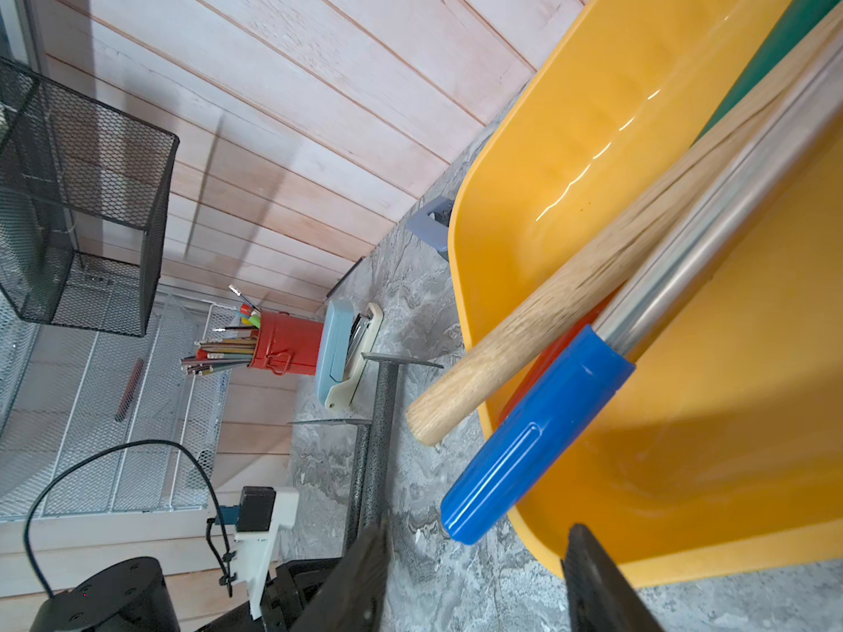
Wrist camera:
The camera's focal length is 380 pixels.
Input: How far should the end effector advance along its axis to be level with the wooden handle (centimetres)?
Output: 9.0 centimetres.
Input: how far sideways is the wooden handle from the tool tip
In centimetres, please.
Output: 4.9 centimetres to the right.
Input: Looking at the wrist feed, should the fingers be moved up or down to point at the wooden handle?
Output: Up.
